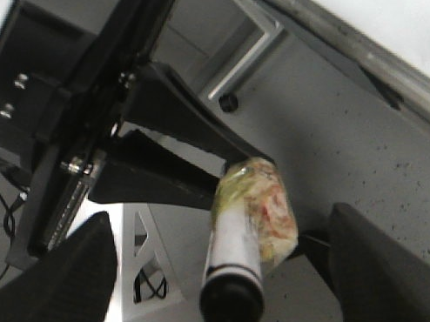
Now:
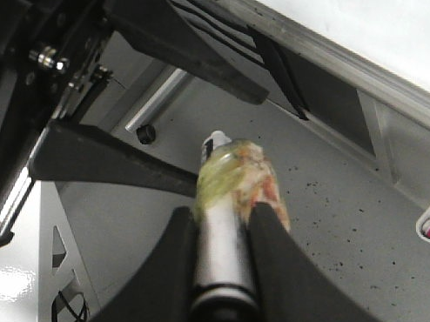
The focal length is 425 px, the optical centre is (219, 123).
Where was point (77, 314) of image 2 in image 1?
[156, 288]
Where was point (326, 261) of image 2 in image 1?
[412, 248]
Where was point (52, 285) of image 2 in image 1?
[135, 264]
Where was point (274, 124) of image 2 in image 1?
[363, 97]
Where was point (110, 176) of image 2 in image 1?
moved
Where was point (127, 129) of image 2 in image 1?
[210, 98]
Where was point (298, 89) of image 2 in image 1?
hidden
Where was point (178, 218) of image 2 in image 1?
on the gripper
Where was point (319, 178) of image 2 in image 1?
[411, 160]
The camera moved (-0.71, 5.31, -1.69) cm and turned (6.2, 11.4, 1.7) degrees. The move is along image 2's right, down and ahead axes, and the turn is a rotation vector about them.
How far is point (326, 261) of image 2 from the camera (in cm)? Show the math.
Same point in image 1: (412, 248)
Lens distortion: small
With the camera's turn undone = (412, 248) rotated by (-6.2, -11.4, -1.7) degrees = (326, 285)
Parallax in y = 285 − 261 = 24 px
Pixels from centre = 285 − 123 = 162 px
Depth = (focal length × move down − pixels from centre × move ahead) ÷ parallax = (425 × 5.31 − 162 × (-1.69)) ÷ 24 = (2256.75 − (-273.78)) ÷ 24 = 2530.53 ÷ 24 = 105.4 cm
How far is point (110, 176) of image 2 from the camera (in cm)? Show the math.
Same point in image 1: it moved, so can't triangulate
Depth ≈ 17.0 cm
